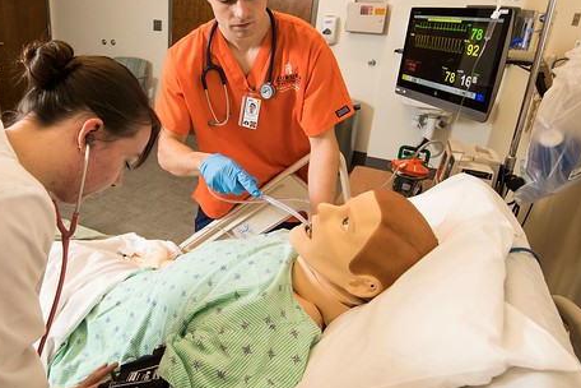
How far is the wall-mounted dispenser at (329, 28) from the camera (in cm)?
419.5
